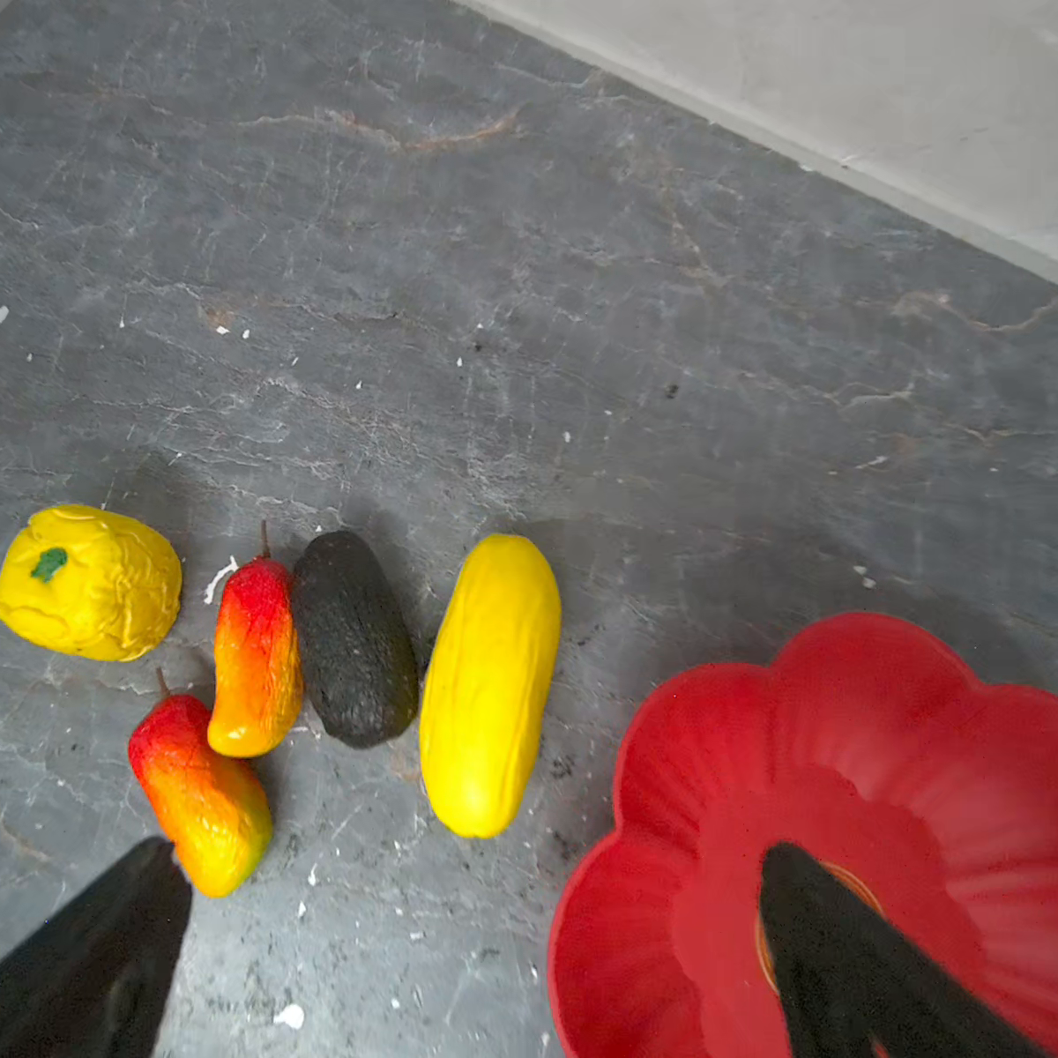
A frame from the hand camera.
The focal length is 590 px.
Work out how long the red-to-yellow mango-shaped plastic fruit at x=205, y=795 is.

7.9 cm.

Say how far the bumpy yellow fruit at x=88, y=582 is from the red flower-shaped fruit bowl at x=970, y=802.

39.2 cm.

